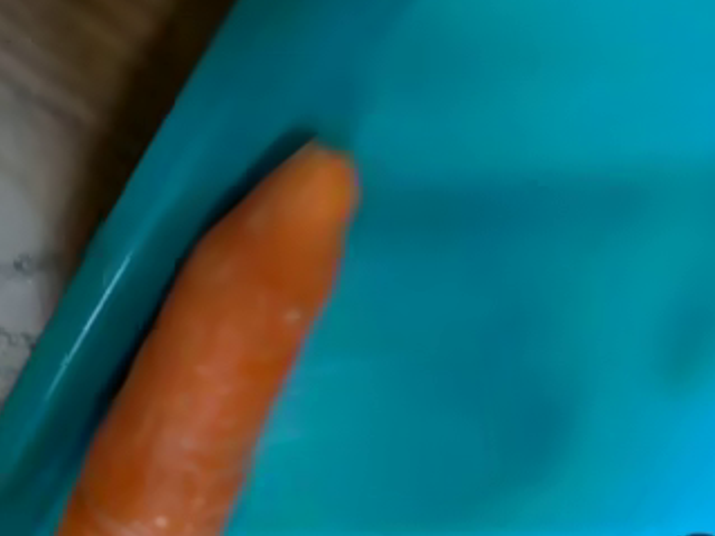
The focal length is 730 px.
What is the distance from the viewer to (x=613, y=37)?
0.087 metres

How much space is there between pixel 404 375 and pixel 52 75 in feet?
0.209

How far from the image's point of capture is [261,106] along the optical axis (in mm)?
85

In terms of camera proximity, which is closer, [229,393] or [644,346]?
[229,393]

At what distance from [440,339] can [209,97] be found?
0.048 meters

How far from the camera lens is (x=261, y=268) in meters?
0.080

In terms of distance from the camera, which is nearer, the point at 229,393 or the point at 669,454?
the point at 229,393

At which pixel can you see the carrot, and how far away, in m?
(189, 438), 0.087 m

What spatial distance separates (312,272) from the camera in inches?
3.20

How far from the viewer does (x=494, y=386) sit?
11.2 cm

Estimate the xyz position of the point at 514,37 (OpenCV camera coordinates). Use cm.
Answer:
(1.8, -2.6, 8.6)

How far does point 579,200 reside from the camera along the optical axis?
9.7 cm

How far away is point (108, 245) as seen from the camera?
0.090m

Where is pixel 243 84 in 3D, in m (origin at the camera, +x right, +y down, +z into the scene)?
(-0.013, -0.021, 0.084)

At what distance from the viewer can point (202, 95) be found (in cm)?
8.6

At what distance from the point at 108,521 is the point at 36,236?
4.0 centimetres

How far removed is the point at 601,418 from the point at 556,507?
21 mm
